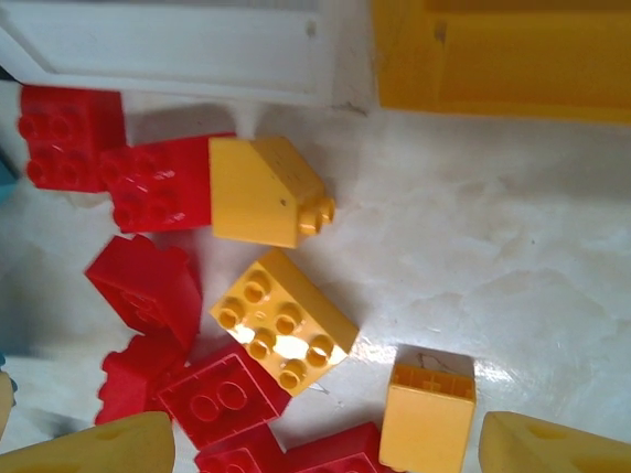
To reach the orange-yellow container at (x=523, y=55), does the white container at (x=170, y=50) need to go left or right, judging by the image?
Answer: right
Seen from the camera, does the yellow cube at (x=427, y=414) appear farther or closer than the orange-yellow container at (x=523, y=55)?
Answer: farther
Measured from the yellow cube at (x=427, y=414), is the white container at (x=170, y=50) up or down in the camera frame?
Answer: up
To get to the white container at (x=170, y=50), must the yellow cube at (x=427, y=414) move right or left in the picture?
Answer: left
